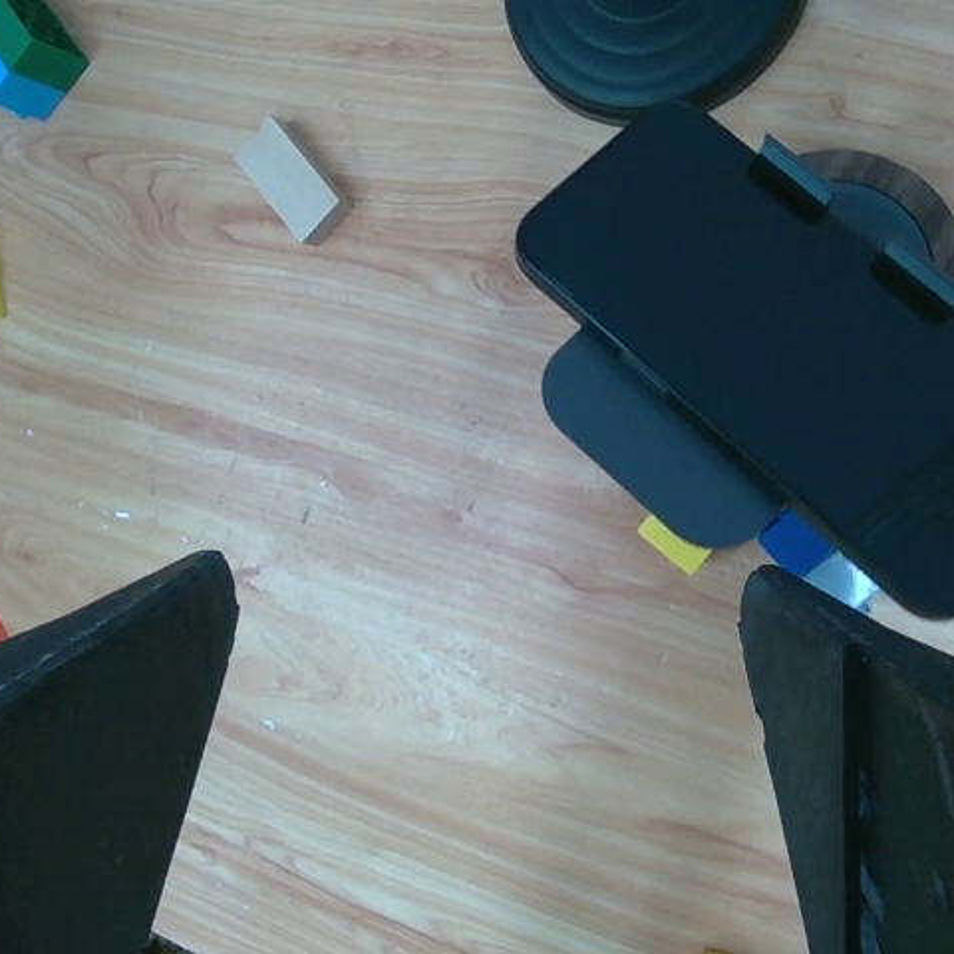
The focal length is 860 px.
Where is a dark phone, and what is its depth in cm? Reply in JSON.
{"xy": [869, 402], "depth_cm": 21.2}
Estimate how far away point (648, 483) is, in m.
0.208
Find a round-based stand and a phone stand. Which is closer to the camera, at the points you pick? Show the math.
Round-based stand: at (623, 54), depth ~ 30.2 cm
Phone stand: at (676, 468), depth ~ 20.9 cm
Depths: 20.9 < 30.2
Closer: phone stand
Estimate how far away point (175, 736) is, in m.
0.125
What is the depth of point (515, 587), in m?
0.353
